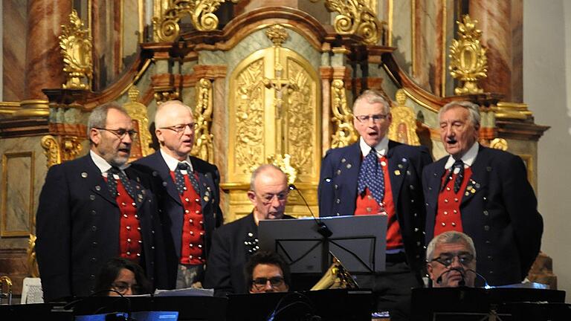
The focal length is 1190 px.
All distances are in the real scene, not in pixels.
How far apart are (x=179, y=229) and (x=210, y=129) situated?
2.79 metres

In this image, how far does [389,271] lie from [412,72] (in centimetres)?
467

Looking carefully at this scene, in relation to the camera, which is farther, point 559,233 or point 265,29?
point 559,233

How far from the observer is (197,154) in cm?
1005

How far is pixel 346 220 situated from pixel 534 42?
6.52m

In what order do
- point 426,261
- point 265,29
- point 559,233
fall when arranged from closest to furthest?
point 426,261 → point 265,29 → point 559,233

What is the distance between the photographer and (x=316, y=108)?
33.9ft

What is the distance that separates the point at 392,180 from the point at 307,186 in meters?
2.87

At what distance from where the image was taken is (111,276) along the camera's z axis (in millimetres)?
6156

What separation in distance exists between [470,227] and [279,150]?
3168 mm

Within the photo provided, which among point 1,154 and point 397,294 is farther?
point 1,154

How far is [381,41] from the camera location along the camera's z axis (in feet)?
37.4

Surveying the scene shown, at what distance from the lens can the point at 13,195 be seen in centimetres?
1102

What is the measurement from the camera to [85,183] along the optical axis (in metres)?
6.97

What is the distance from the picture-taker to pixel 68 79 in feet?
34.9

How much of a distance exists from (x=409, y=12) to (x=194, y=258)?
499cm

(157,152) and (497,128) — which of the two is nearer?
(157,152)

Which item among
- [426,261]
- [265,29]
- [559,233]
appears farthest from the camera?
[559,233]

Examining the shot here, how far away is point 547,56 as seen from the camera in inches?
501

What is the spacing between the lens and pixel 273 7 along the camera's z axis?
1023 cm

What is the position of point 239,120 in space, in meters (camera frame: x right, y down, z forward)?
(-0.39, -0.35, 10.20)

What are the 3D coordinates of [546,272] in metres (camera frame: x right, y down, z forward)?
(2.50, 1.07, 11.37)

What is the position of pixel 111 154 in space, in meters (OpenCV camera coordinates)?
(-1.04, -0.04, 7.11)
